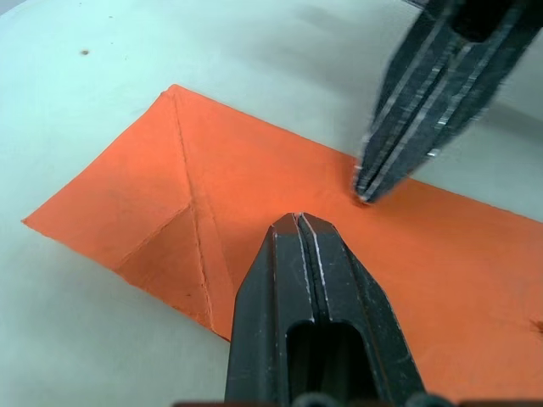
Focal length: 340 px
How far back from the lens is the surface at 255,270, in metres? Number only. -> 0.07
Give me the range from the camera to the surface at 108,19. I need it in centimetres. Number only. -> 17
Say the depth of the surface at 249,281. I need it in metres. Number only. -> 0.07
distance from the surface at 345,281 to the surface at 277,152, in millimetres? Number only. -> 63
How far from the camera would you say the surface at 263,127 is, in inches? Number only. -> 5
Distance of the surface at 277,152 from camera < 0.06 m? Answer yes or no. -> no
